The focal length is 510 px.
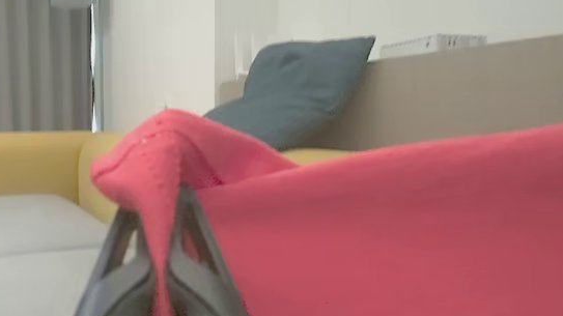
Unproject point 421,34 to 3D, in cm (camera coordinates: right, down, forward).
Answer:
(36.5, -33.3, 148.4)

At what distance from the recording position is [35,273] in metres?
1.158

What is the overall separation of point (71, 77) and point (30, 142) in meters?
1.073

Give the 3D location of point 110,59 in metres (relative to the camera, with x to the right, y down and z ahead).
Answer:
(-1.097, -0.647, 3.153)

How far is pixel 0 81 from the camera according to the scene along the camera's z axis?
312.9cm

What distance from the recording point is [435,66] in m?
1.121

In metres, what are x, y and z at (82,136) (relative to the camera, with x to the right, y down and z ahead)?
(-1.087, -0.122, 2.653)

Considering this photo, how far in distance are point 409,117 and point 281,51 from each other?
1.253 ft

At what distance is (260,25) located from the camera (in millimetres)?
2000

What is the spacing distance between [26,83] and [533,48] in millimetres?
3147

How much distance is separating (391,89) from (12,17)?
2940mm

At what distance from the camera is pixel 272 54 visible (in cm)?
140.8

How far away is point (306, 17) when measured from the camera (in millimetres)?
1891

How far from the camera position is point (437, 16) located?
144.1cm

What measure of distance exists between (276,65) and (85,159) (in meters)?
1.409

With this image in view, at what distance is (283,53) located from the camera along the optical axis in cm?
135.4

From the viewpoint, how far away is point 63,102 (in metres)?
3.384
